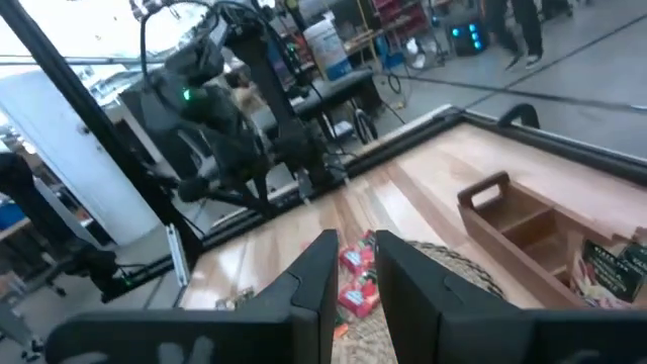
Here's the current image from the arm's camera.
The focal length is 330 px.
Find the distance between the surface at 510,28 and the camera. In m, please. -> Roughly 3.890 m
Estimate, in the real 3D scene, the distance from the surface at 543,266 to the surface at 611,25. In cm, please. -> Roughly 404.8 cm
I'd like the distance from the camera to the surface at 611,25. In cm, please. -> Roughly 311.2 cm
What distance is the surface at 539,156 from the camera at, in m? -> Roughly 0.525 m
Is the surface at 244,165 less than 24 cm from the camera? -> No
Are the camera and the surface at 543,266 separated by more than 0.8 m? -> No
